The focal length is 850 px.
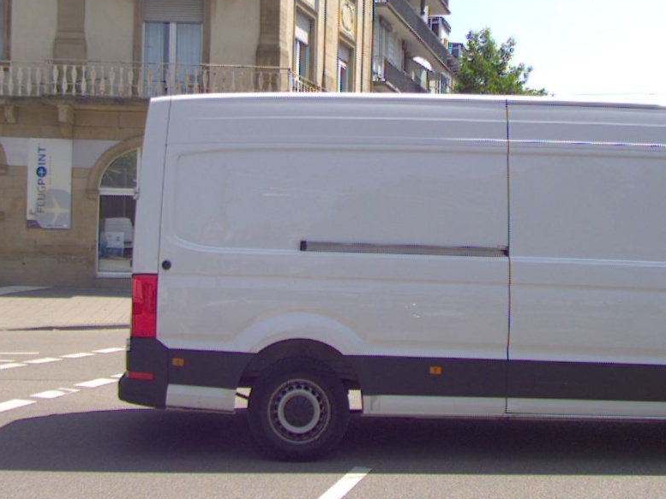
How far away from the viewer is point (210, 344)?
5.86 metres

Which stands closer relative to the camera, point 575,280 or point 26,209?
point 575,280

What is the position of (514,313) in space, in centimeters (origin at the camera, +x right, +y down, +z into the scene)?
(125, 43, 601)

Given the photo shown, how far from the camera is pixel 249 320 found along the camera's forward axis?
588cm

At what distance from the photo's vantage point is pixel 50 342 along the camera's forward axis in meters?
12.8

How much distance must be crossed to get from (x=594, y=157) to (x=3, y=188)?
59.1ft

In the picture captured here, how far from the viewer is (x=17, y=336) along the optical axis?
13.7m

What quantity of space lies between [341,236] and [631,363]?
7.13 feet

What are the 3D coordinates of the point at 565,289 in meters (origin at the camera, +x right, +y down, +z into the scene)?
(1.61, 0.27, 6.05)

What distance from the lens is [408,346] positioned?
5.97 m

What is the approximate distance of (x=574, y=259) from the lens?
607 centimetres

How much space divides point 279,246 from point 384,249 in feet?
2.43

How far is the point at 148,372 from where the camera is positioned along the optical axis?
5.85 metres

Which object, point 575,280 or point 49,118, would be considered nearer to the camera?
point 575,280

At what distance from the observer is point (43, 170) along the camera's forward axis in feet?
69.3

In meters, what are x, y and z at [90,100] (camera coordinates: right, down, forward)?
(-5.91, -3.49, 20.34)

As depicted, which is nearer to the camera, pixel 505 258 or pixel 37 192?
pixel 505 258

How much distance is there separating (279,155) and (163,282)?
3.86ft

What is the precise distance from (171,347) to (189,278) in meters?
0.48

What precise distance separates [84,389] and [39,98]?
14.0 m

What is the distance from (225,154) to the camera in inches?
235
